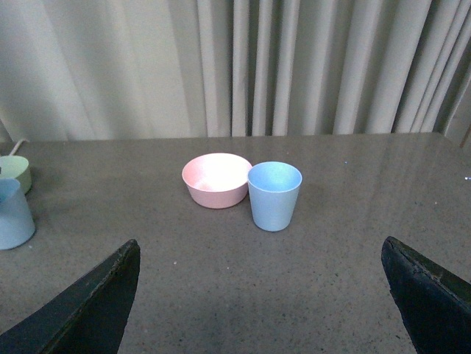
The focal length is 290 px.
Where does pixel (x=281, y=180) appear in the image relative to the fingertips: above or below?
Pixel (x=281, y=180) appears above the fingertips in the image.
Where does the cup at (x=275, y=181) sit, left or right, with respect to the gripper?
Easy: right.
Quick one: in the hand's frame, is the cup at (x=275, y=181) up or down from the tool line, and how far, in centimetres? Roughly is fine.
You'd move 16 cm down.
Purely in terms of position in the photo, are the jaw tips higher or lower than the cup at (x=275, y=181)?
The jaw tips are lower in the photo.
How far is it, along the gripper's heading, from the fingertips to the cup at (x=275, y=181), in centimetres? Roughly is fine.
The cup at (x=275, y=181): 32 cm.
